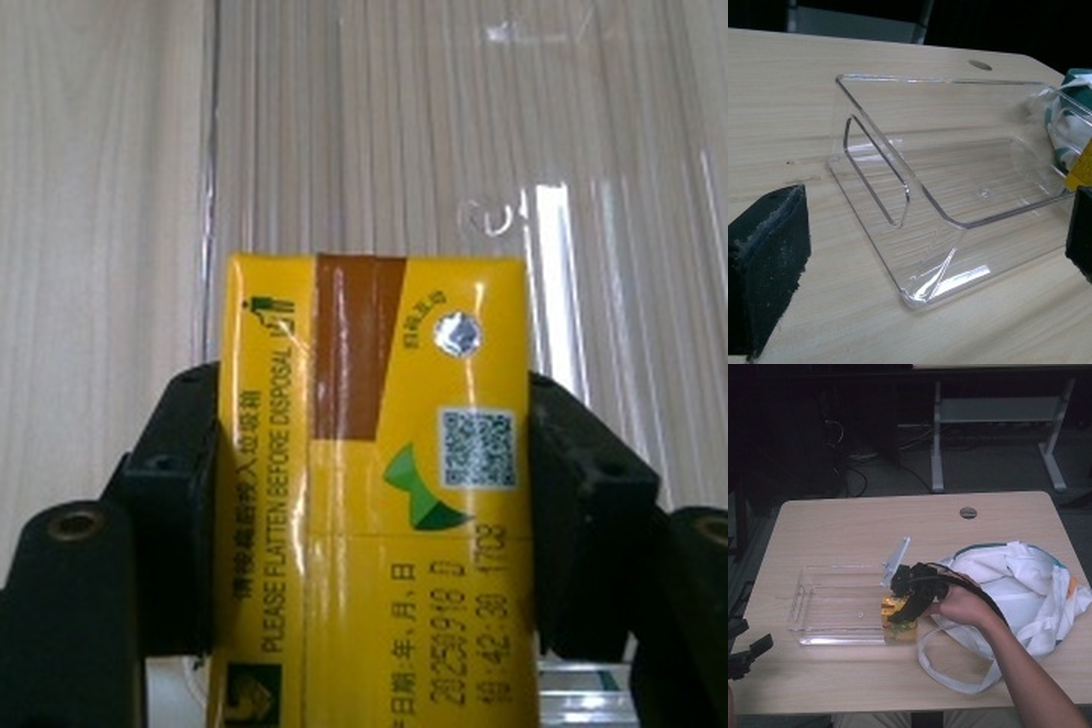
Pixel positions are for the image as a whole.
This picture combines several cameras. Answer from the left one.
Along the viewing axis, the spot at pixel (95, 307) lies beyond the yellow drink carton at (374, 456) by 13 cm.
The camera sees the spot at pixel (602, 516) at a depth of 7 cm.
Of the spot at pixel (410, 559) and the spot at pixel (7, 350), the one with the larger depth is the spot at pixel (7, 350).
